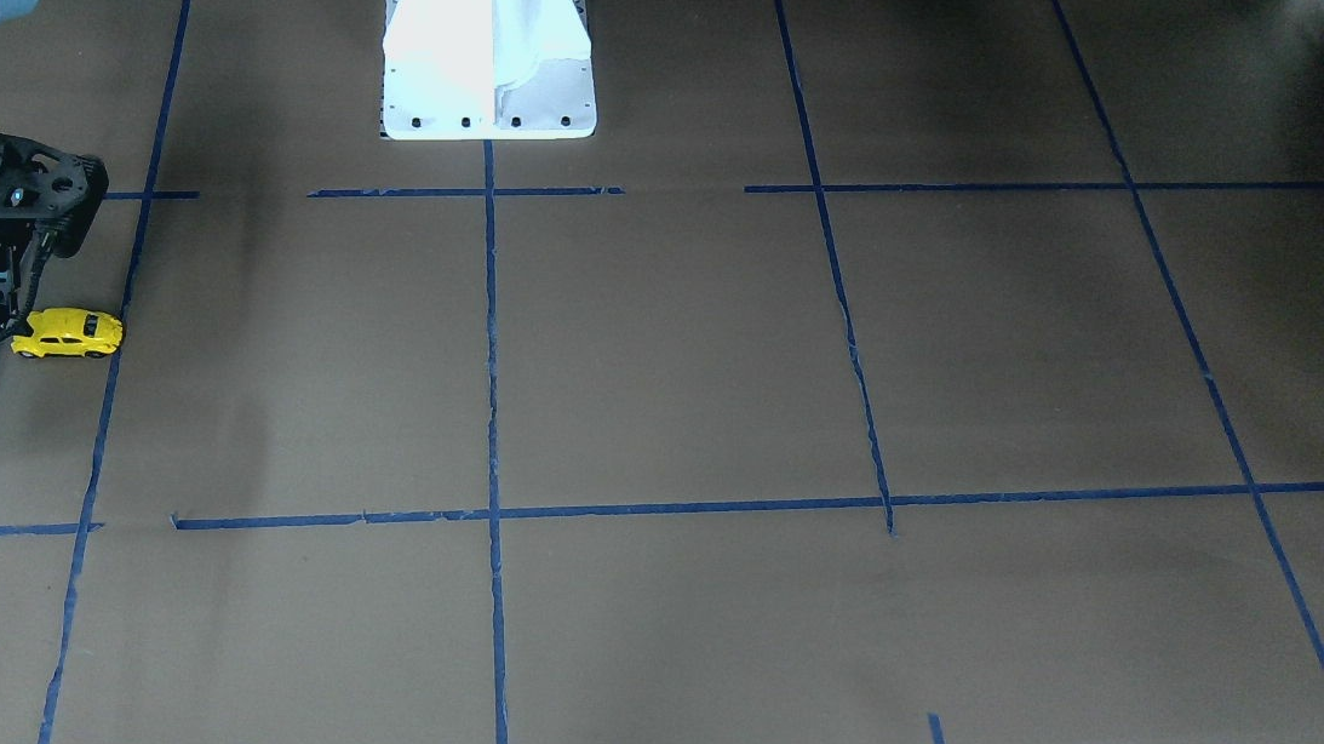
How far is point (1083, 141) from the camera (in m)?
1.071
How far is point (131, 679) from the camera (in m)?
0.757
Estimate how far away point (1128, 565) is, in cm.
84.4
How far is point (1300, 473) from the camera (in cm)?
89.0
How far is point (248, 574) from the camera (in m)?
0.801
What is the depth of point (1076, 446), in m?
0.891
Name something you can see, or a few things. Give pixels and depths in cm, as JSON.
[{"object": "yellow beetle toy car", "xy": [61, 331], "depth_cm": 85.2}]
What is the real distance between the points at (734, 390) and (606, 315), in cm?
16.3
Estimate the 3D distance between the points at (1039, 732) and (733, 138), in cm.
73.2
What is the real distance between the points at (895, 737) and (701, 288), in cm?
49.9
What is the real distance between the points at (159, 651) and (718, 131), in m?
0.860
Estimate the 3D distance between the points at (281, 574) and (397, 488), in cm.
13.7
